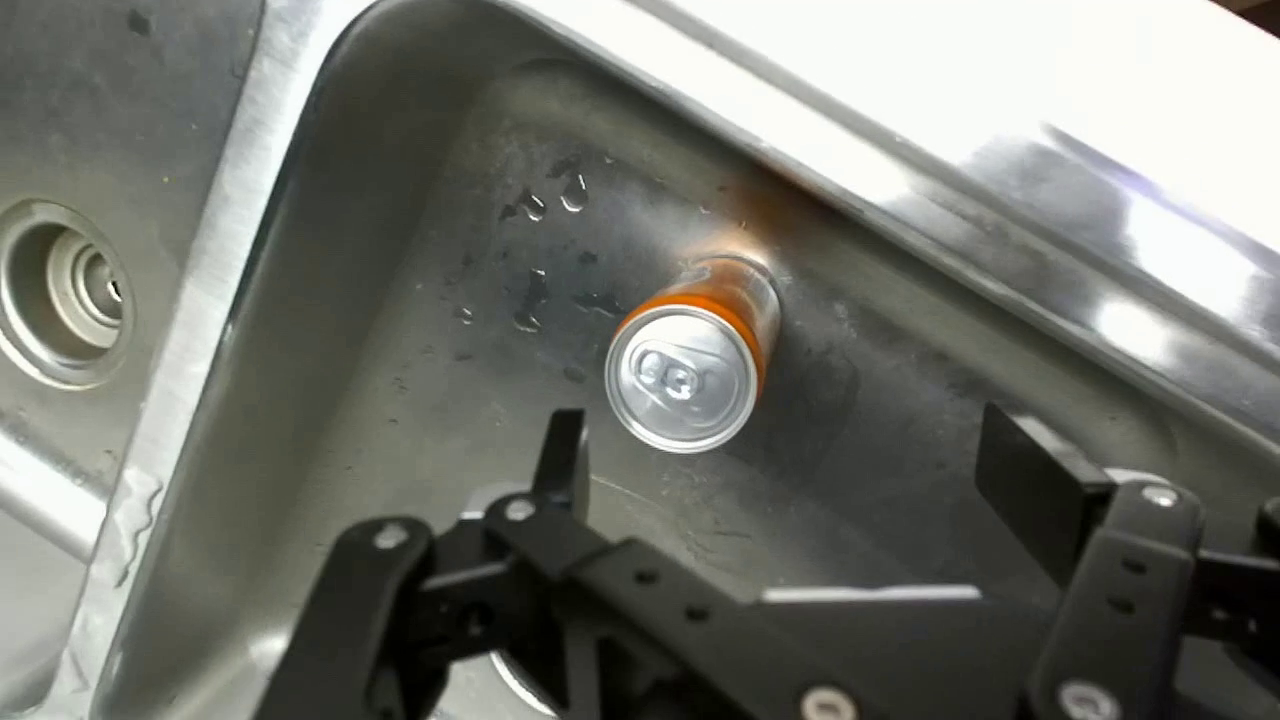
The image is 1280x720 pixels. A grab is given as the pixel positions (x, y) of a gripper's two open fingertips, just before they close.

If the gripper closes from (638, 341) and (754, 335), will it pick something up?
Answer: No

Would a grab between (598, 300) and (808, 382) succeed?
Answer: Yes

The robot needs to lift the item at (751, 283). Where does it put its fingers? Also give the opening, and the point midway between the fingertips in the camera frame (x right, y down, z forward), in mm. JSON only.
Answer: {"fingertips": [[611, 299], [780, 409]], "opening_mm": 77, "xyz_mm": [18, 1, 279]}

